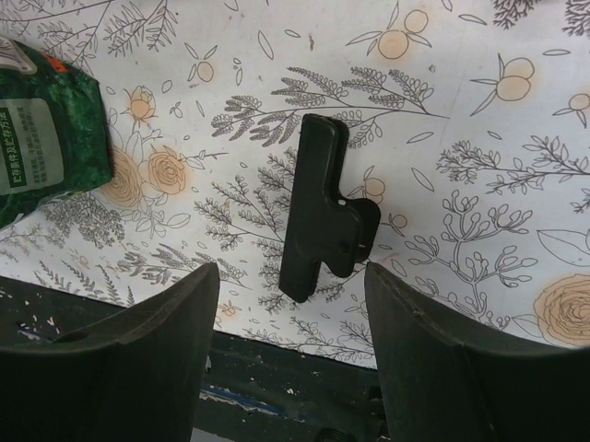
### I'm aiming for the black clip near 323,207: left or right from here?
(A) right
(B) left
A

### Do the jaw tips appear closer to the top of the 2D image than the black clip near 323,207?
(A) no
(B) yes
A

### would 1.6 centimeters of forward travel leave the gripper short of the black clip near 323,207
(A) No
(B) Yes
B

